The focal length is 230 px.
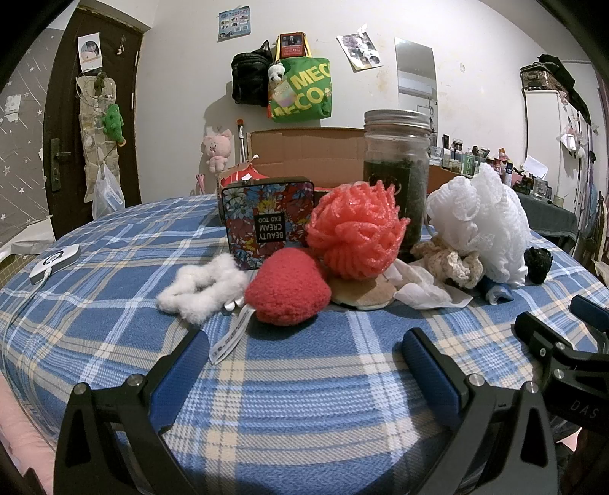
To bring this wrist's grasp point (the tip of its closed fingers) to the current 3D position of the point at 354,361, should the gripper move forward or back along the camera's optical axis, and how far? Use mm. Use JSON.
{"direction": "back", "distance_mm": 30}

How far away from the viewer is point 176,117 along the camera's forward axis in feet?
3.64

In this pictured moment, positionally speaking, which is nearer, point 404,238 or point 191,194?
point 404,238

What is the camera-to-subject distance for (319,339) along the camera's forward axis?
0.11m

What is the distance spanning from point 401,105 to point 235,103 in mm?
1013

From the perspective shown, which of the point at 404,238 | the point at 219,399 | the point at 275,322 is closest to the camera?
the point at 219,399

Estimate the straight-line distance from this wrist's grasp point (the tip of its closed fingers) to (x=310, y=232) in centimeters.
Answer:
5.3

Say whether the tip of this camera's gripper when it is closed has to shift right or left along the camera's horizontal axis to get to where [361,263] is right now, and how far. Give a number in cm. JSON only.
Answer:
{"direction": "right", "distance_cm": 3.0}

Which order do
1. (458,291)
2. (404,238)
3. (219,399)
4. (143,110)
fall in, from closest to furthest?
1. (219,399)
2. (458,291)
3. (404,238)
4. (143,110)

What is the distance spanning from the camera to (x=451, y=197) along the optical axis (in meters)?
0.13

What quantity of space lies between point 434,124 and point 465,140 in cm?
28.5

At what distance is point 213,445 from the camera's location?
0.06 m

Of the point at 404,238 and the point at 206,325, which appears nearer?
the point at 206,325

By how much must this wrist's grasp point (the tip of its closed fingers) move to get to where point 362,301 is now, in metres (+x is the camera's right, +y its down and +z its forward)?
(0.034, -0.013, 0.002)

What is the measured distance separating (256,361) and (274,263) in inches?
2.13

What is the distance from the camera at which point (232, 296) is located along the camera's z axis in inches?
5.20

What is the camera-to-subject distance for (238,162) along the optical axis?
1269 mm

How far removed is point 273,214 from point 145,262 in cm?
14.0

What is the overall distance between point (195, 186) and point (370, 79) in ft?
4.26

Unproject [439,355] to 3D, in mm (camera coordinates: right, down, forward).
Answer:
(54, 36, 77)

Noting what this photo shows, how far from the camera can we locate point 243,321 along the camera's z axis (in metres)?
0.11

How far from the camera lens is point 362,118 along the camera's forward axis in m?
1.17

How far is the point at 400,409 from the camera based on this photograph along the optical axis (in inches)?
2.95

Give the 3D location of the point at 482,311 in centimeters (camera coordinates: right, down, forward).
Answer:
(12.1, 3.2, 12.2)

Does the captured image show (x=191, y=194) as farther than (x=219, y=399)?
Yes

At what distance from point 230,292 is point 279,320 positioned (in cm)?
4.1

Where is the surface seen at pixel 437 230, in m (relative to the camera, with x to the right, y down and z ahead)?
(0.095, -0.024, 0.147)
